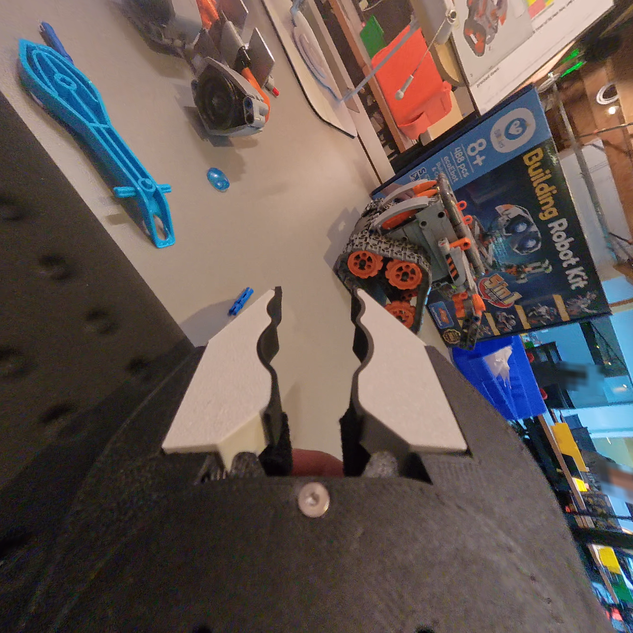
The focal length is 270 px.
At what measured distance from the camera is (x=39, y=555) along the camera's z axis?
69mm

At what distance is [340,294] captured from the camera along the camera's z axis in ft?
0.882

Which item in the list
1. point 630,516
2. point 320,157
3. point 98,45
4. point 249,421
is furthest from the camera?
point 630,516

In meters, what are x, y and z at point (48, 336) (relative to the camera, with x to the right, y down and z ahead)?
(-0.083, 0.006, 0.082)

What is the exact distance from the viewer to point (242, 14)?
184mm

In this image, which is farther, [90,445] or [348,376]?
[348,376]

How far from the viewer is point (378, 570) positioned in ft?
0.136

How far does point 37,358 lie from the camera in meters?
0.079

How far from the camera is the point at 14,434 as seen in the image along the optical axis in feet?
0.237

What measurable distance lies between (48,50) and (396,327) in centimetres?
20.0

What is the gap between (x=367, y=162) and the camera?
49.6cm

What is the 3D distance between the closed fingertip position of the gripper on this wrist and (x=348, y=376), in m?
0.111

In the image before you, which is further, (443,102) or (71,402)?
(443,102)

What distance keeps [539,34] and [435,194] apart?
14.11 inches

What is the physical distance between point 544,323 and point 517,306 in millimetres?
48

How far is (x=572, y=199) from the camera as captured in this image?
1.107ft

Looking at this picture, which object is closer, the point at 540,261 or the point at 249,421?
the point at 249,421

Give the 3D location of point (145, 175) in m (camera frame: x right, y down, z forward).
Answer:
(-0.085, -0.070, 0.132)

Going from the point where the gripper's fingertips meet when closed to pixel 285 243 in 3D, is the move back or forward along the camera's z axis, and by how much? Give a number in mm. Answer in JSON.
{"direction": "forward", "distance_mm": 74}

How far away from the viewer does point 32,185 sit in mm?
91

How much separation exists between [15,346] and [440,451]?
119mm

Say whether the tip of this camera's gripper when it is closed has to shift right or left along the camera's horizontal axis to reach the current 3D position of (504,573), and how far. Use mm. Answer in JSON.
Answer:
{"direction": "right", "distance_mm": 29}

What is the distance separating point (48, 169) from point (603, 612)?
18.3cm

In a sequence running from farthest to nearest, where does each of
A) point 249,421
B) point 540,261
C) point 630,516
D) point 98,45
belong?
point 630,516
point 540,261
point 98,45
point 249,421

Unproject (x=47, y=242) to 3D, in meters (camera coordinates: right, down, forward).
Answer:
(-0.090, -0.025, 0.089)

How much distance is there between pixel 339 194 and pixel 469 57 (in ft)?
0.810

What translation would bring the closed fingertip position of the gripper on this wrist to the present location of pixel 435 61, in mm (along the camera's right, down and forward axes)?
(156, -322, 198)
